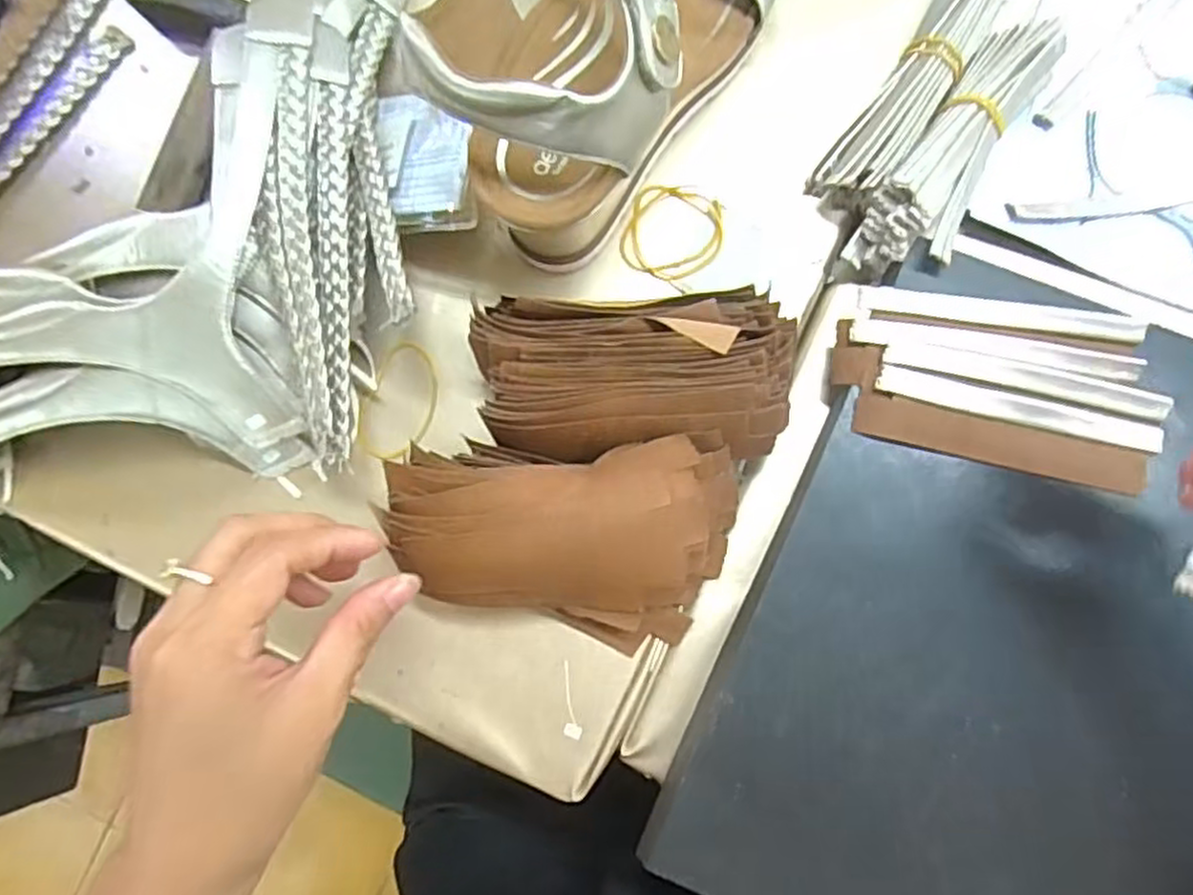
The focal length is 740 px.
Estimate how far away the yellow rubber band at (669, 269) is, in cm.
35.8
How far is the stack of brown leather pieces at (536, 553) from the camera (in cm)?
32.1
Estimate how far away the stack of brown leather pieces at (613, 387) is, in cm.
32.9
